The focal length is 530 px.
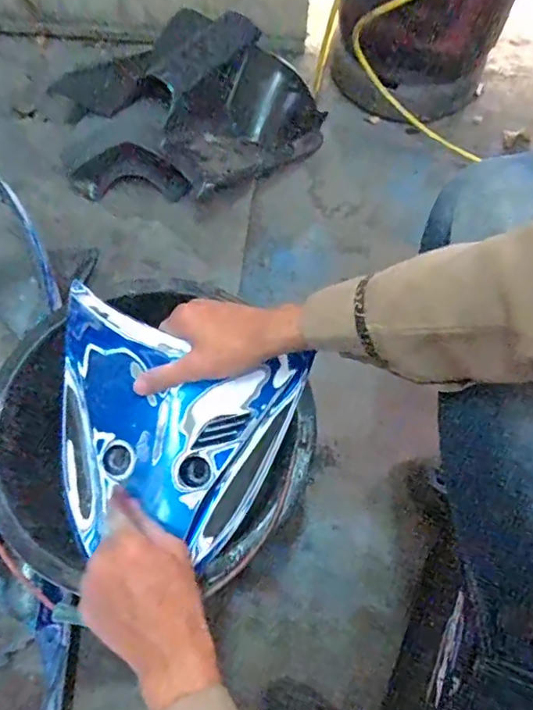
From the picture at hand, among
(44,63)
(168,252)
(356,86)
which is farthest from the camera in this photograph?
(44,63)

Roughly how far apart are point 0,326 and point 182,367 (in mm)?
557

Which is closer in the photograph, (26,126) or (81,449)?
(81,449)

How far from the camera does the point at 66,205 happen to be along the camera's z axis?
928mm

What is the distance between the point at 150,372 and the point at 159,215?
51.4cm

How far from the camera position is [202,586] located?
1.476ft

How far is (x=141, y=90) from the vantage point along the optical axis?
929 mm

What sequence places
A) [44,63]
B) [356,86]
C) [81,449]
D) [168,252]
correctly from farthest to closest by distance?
1. [44,63]
2. [356,86]
3. [168,252]
4. [81,449]

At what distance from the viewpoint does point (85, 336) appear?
0.536 metres

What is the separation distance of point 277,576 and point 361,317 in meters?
0.451

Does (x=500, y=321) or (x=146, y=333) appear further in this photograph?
(x=146, y=333)

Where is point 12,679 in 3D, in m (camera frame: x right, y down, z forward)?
(-0.317, 0.406, 0.637)

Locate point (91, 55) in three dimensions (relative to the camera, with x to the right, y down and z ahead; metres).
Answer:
(-0.379, -0.646, 1.176)

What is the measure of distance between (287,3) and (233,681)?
1.158 metres

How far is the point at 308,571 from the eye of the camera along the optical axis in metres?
0.717

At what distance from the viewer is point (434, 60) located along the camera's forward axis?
942 millimetres

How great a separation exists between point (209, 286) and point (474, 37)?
0.591 metres

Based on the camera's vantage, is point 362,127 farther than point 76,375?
Yes

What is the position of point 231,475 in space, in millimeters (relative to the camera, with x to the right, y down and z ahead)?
(-33, 112, 486)

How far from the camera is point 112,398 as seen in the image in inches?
19.93

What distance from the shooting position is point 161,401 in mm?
488

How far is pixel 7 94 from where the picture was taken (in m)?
1.107

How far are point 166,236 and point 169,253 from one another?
1.26 inches
